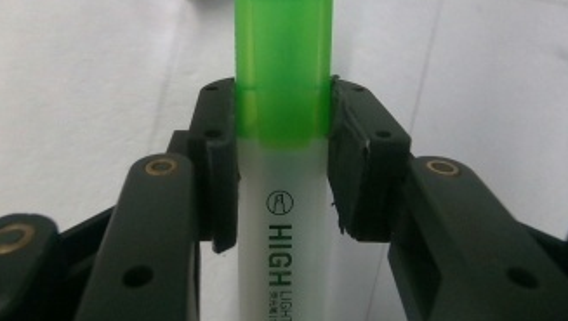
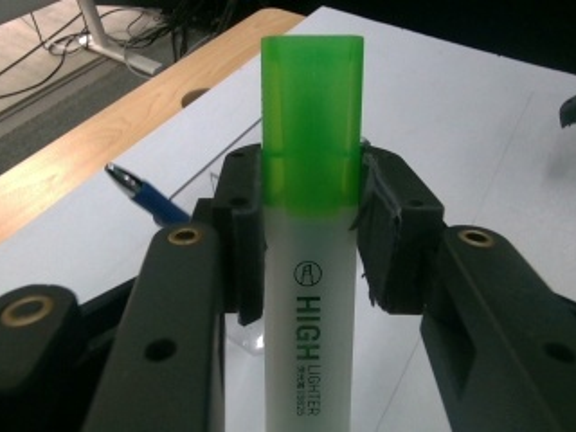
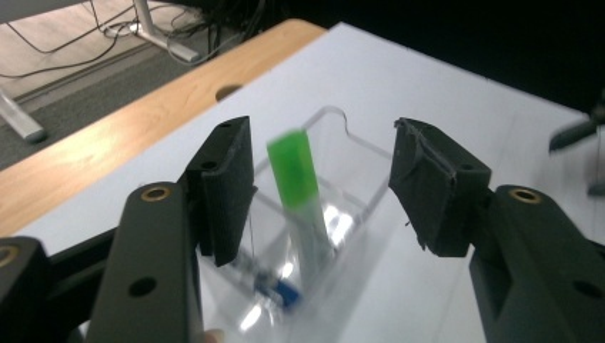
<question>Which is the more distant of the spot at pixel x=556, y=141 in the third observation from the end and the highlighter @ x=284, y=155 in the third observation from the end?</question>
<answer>The spot at pixel x=556, y=141 in the third observation from the end.</answer>
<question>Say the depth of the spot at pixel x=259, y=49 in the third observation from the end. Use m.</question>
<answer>~0.091 m.</answer>
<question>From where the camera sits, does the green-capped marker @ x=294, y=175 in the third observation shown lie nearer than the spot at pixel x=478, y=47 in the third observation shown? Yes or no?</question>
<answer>Yes.</answer>
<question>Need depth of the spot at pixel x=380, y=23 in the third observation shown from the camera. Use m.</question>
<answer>~1.100 m.</answer>
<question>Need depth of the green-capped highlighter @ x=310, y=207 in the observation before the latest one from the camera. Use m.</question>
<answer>~0.100 m.</answer>
